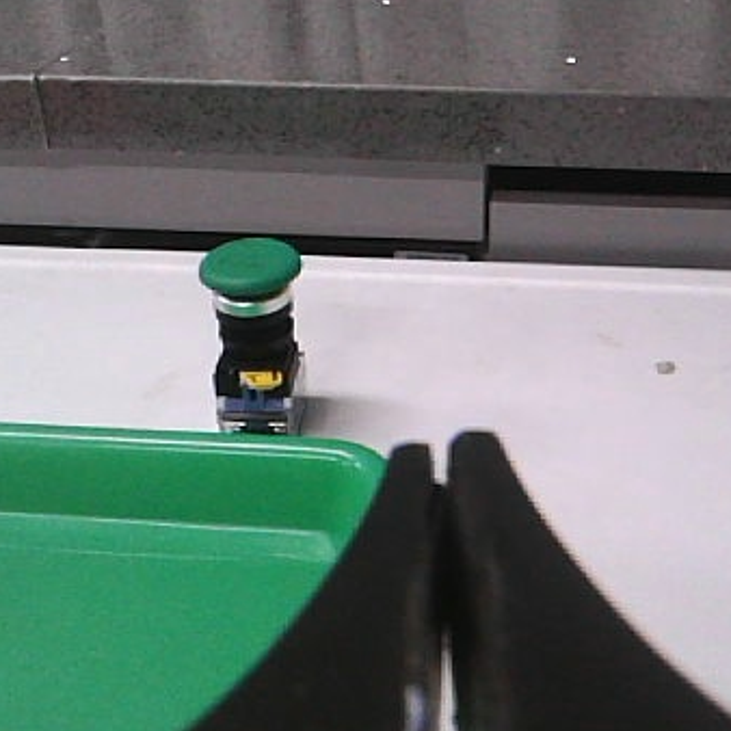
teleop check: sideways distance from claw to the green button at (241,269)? 3.0 inches left
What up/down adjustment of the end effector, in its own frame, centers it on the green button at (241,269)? 3.2 inches down
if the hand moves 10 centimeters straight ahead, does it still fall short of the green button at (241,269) Yes
